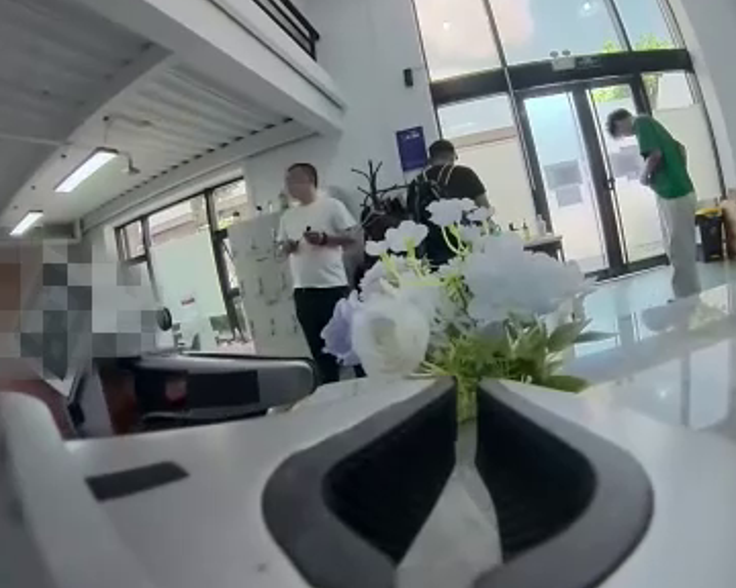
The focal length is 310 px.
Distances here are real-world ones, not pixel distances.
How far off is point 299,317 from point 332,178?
194.8cm

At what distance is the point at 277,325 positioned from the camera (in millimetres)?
3741

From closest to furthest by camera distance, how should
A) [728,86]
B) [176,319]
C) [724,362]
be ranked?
[724,362] < [728,86] < [176,319]

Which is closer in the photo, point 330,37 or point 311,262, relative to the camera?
point 311,262

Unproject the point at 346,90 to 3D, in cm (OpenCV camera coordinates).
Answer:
(-38.5, -243.1, 333.9)

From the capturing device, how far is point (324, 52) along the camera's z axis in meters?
3.33

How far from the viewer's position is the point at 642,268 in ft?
9.46

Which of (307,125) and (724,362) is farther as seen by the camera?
(307,125)

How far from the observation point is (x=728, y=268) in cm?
193.3

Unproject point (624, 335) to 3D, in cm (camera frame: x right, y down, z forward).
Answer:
(56.9, 12.5, 55.7)

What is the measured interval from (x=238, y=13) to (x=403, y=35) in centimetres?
225.5

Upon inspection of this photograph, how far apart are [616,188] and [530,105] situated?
1.54 m

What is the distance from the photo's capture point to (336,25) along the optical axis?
3.20 m

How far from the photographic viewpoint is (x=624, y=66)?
229.6cm

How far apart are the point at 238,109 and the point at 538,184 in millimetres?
3565

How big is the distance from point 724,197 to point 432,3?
4953 mm

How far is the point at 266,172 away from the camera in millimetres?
3891

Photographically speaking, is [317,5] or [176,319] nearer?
[317,5]

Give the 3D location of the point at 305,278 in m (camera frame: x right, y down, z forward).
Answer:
(-0.438, -0.102, 2.251)

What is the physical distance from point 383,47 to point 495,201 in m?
2.40

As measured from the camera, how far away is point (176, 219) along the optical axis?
4900mm

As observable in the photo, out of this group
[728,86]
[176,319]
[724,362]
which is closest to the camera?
[724,362]

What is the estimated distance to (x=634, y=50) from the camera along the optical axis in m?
2.23
